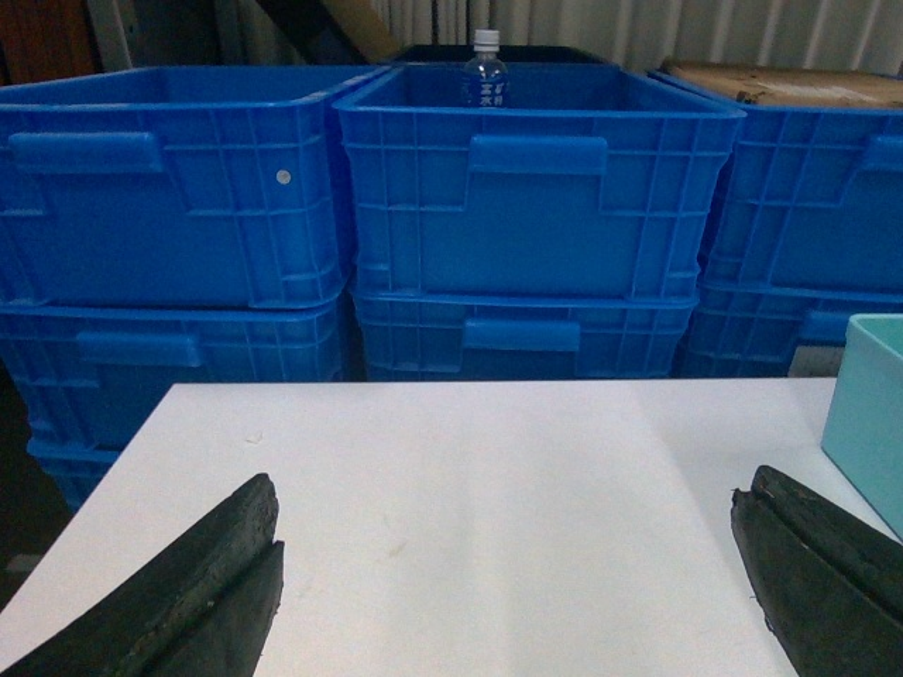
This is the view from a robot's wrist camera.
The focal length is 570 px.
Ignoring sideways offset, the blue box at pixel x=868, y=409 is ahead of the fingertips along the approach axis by 215mm.
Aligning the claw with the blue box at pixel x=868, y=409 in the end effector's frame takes 248mm to the right and 144mm down.
